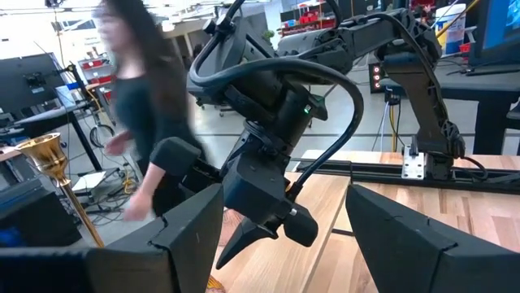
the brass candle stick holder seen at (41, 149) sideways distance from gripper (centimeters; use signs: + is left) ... 19.3
